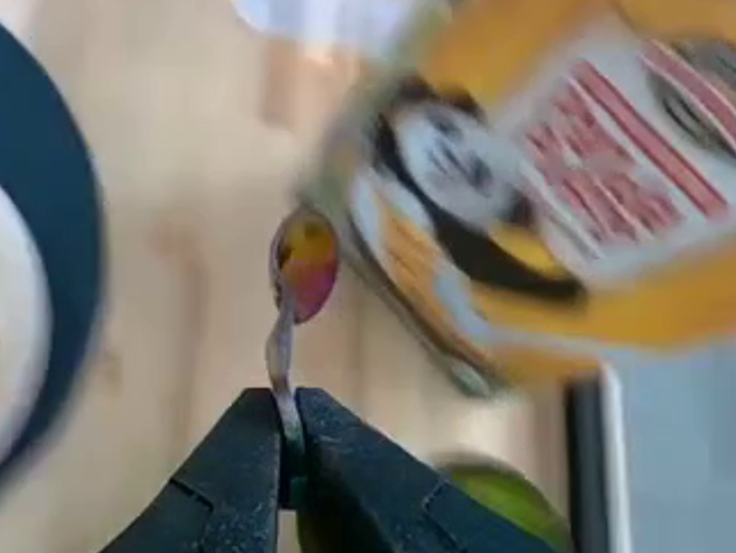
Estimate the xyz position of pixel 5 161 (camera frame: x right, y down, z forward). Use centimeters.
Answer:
(-20.2, -6.5, 39.4)

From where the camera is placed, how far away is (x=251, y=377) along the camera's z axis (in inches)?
16.46

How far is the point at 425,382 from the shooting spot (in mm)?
460

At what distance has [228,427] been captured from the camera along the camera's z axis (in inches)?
3.49

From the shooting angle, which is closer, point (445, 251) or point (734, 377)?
point (445, 251)

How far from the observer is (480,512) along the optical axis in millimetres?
71

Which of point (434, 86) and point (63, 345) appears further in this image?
point (63, 345)

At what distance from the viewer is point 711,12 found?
0.238 metres

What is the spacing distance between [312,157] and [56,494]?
254mm

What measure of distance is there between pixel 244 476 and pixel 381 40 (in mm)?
484

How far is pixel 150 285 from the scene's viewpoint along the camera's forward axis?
410 millimetres

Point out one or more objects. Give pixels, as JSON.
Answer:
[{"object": "small spoon", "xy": [301, 271]}]

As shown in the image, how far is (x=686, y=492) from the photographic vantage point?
158.5 centimetres

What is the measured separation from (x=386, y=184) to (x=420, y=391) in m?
0.135

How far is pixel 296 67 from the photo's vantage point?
49.5 centimetres

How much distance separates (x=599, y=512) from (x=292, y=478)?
0.414 m

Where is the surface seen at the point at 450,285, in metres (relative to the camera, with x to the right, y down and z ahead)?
(0.040, 0.005, 0.399)
